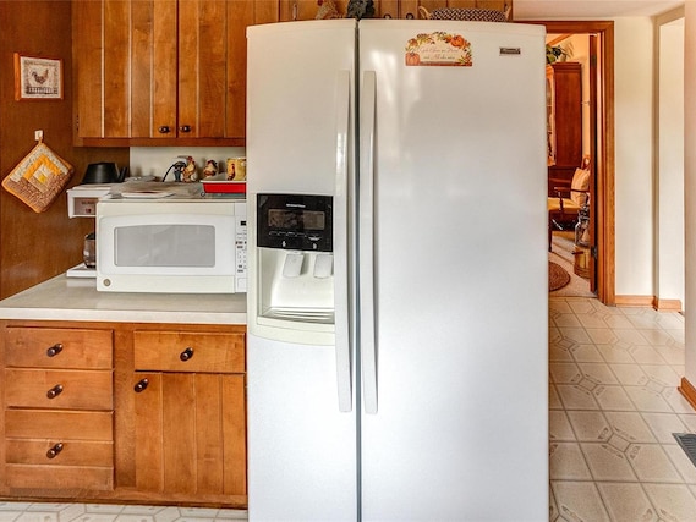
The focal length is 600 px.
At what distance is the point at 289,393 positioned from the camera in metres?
1.83

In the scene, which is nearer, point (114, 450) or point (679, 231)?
point (114, 450)

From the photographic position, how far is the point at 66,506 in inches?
87.1

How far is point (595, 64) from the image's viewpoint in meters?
5.27

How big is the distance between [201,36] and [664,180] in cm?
407

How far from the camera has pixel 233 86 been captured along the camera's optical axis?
2.39 metres

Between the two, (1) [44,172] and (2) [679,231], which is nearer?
(1) [44,172]

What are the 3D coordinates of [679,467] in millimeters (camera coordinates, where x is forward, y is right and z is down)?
(2521, 1377, 859)

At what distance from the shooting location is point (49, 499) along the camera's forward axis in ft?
7.30

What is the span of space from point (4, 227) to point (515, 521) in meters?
1.98

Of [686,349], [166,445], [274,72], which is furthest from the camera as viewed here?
[686,349]

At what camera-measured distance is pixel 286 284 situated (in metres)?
1.88

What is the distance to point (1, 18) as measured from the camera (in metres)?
2.08

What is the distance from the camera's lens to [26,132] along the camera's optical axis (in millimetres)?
2233

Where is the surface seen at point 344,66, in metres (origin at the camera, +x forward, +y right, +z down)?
(1.67, -0.01, -0.54)

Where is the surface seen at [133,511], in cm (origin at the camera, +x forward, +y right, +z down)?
(218, -78, 91)

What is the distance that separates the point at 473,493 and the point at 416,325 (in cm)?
54

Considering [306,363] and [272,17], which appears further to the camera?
[272,17]

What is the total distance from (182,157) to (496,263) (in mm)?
1625

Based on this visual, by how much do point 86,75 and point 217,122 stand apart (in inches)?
22.4

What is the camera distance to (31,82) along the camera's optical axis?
222 cm

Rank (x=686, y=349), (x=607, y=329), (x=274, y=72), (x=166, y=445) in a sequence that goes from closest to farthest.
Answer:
(x=274, y=72) → (x=166, y=445) → (x=686, y=349) → (x=607, y=329)

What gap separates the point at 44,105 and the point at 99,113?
21 centimetres
